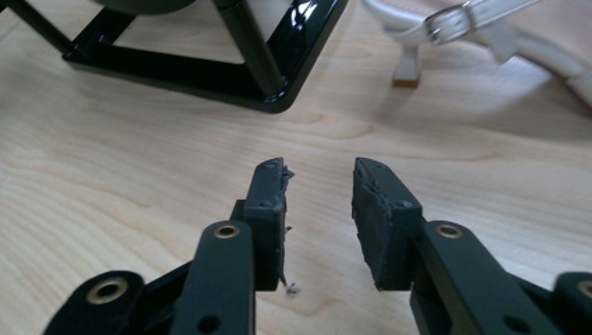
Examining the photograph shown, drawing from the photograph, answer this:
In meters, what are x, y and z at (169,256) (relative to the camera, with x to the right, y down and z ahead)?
(-0.074, 0.053, 0.179)

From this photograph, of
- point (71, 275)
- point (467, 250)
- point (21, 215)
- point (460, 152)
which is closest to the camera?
point (467, 250)

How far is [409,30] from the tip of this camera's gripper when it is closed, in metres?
0.079

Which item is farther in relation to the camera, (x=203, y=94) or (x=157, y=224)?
(x=203, y=94)

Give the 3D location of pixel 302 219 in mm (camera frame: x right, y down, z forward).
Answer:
(4, 29, 166)

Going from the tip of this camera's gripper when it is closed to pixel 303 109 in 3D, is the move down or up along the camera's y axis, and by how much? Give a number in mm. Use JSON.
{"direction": "up", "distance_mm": 45}

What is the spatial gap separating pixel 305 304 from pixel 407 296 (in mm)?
47

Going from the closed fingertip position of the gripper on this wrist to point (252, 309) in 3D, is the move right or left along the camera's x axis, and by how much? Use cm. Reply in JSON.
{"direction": "left", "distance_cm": 1.6}

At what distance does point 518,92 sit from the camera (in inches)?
6.50

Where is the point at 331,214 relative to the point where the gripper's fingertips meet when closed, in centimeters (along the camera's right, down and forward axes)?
(1.1, 1.9, 5.1)

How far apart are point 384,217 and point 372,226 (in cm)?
1.0

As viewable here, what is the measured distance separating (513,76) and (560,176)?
64mm

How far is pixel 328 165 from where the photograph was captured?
0.581ft

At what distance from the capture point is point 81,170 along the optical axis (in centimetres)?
23.6

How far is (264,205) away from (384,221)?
0.099 ft

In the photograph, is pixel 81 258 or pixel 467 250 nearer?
pixel 467 250

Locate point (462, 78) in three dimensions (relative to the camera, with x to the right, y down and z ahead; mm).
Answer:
(99, -52, 179)

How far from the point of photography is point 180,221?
7.40 inches

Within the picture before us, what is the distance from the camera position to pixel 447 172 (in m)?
0.156

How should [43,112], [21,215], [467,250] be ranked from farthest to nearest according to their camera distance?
[43,112], [21,215], [467,250]

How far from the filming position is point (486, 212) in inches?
5.59

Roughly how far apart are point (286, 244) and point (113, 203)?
0.133m

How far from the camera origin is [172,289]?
65 millimetres

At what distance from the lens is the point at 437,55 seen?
19.2 cm

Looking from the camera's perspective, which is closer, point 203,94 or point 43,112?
point 203,94

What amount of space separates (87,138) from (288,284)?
0.215 metres

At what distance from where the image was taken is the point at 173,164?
0.695 ft
